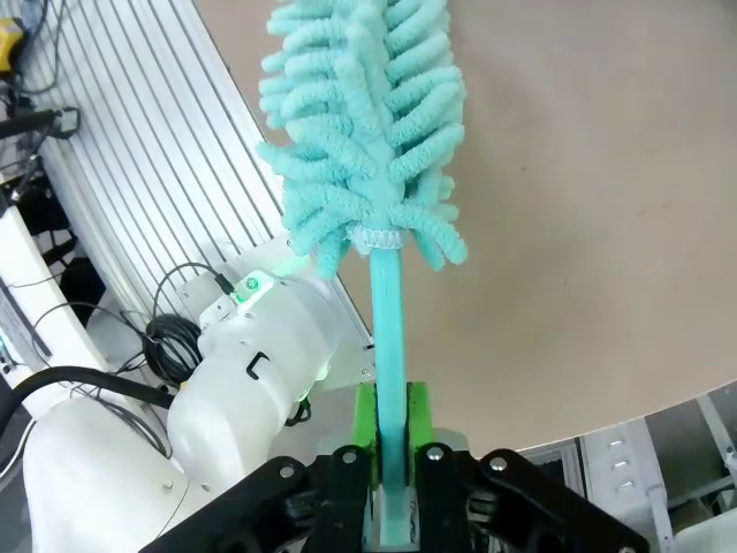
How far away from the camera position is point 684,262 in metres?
0.28

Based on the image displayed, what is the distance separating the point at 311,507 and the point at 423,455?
0.03 meters

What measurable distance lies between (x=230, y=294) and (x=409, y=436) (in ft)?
1.47

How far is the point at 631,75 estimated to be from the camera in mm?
233

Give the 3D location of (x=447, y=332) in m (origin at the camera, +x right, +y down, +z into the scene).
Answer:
(0.072, 0.041, 0.367)

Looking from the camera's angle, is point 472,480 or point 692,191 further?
point 692,191

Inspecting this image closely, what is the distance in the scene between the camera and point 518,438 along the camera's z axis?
405mm

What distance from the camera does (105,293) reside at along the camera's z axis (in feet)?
2.21

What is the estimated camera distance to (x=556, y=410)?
0.38 meters

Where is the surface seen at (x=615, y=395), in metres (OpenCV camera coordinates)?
(0.249, 0.109, 0.355)

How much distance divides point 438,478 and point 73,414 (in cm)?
28.0

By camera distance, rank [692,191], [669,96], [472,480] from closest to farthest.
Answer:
[472,480] < [669,96] < [692,191]

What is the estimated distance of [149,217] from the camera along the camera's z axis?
0.56 metres

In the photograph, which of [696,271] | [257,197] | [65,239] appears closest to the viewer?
[696,271]

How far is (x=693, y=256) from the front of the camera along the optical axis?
27.7cm

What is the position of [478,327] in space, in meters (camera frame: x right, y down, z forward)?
(0.098, 0.036, 0.357)

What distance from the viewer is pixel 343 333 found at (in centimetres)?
55.7

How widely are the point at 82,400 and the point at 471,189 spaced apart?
0.34 meters

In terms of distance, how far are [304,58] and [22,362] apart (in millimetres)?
1019

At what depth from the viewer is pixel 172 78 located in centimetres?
45.8

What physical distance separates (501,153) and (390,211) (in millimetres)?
215

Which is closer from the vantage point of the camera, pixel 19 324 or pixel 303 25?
pixel 303 25

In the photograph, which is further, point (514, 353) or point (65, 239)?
point (65, 239)
